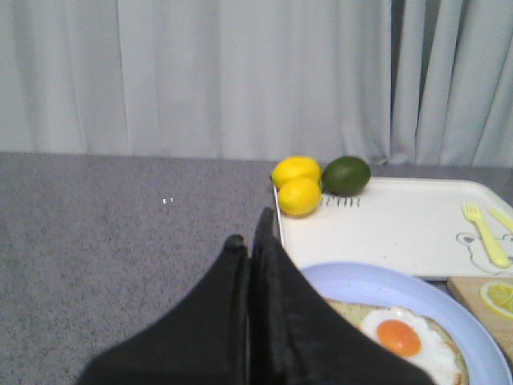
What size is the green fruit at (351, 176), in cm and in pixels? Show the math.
Actual span ≈ 7.7 cm
Edge pixels: (322, 176), (369, 176)
Span in pixels = 369 - 322 = 47 px
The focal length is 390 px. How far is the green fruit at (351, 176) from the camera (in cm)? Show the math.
Depth = focal length × actual span / span in pixels = 390 × 7.7 / 47 = 63.9 cm
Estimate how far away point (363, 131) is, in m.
0.793
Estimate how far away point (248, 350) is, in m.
0.098
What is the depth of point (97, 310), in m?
0.423
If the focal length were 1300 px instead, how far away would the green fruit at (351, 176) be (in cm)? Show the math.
Depth = focal length × actual span / span in pixels = 1300 × 7.7 / 47 = 213.0 cm
